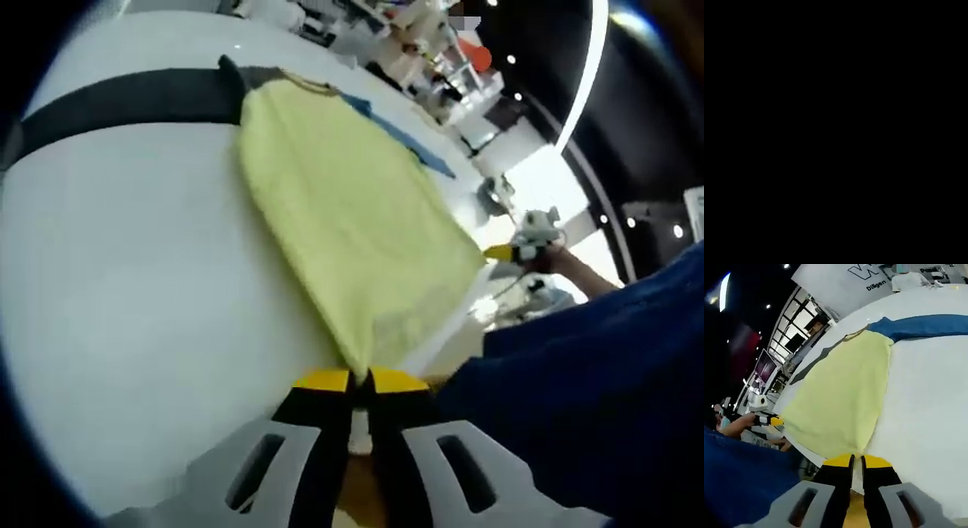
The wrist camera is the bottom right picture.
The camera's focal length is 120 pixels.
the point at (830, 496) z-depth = 44mm
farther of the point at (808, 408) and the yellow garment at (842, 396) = the point at (808, 408)
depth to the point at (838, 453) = 159mm
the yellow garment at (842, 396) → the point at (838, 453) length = 111mm
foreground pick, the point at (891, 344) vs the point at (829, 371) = the point at (891, 344)
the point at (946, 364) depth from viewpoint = 105mm
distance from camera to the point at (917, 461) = 83mm
